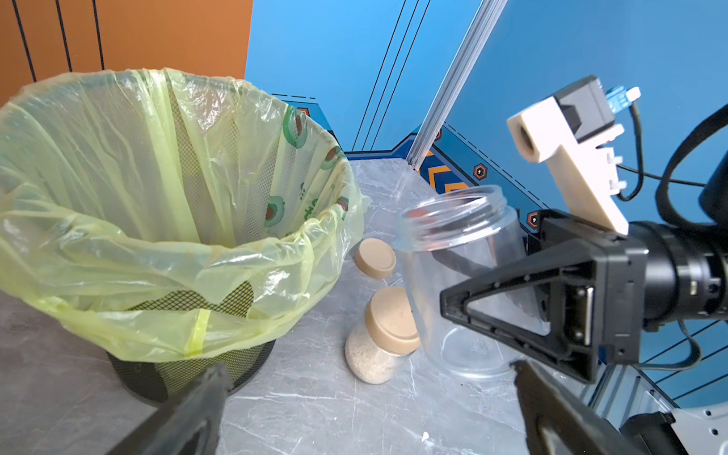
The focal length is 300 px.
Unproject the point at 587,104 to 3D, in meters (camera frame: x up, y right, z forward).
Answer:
(0.066, 0.128, 0.163)

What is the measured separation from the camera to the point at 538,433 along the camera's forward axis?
3.30 inches

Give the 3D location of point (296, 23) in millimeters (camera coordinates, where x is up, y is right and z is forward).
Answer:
(357, -126, 545)

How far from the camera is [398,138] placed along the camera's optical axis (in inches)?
37.18

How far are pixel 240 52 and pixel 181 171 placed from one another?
31.1cm

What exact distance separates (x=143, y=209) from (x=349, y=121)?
573mm

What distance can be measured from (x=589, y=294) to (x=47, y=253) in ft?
0.84

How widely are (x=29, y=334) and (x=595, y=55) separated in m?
1.01

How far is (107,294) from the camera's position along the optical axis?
0.17 meters

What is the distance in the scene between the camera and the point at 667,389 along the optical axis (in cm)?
63.3

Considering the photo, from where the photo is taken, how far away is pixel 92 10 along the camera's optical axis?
1.300ft

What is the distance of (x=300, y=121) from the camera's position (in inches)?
12.98

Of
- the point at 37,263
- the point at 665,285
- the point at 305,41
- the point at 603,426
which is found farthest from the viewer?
the point at 305,41

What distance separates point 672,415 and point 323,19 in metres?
0.79

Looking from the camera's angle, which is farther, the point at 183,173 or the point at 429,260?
the point at 183,173

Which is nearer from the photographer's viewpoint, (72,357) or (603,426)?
(603,426)

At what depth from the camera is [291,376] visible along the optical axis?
1.340ft

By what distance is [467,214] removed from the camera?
17.9 cm

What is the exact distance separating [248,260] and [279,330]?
0.08m

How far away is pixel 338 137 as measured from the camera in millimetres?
802

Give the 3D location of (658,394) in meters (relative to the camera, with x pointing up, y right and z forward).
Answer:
(-0.330, 0.625, 0.636)

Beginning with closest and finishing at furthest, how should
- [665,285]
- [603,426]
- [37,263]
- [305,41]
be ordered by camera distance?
[603,426], [37,263], [665,285], [305,41]

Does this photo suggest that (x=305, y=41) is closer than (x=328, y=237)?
No
